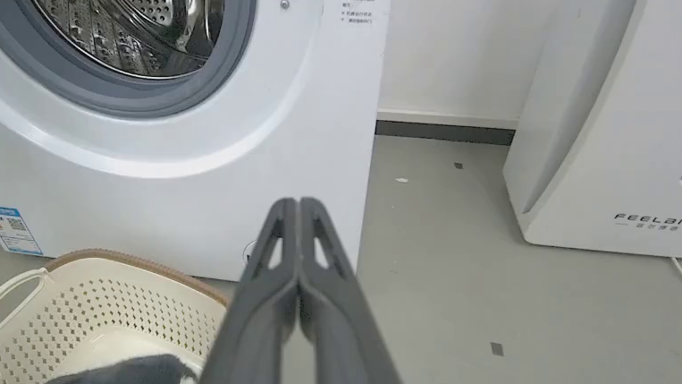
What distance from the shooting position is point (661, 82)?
1.914 ft

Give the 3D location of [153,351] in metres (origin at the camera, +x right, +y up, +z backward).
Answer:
(-0.271, -0.230, -0.610)

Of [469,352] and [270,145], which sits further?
[469,352]

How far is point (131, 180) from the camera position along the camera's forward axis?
563 mm

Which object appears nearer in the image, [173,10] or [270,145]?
[270,145]

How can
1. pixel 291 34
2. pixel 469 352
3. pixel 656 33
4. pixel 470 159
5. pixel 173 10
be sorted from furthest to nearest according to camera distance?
pixel 470 159, pixel 173 10, pixel 469 352, pixel 656 33, pixel 291 34

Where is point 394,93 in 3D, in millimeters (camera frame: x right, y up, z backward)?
(117, 222, -1004)

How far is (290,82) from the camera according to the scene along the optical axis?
1.556 ft

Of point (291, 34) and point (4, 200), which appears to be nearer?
point (291, 34)

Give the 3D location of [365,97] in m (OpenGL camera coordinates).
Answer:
(0.024, 0.099, -0.461)

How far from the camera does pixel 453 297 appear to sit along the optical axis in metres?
0.735

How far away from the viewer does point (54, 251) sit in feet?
2.229

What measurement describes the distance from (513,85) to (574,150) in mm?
337

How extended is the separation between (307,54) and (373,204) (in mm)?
487

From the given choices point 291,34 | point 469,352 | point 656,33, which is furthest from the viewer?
point 469,352

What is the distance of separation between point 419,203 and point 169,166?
519mm

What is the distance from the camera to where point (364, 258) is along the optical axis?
78.3 centimetres

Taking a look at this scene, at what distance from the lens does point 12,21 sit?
0.471 metres

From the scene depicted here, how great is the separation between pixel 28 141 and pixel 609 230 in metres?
0.890

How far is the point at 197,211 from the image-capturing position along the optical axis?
0.589 m

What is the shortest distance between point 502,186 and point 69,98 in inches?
31.96

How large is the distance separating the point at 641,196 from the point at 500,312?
27.2 cm

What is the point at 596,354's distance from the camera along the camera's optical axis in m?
0.668
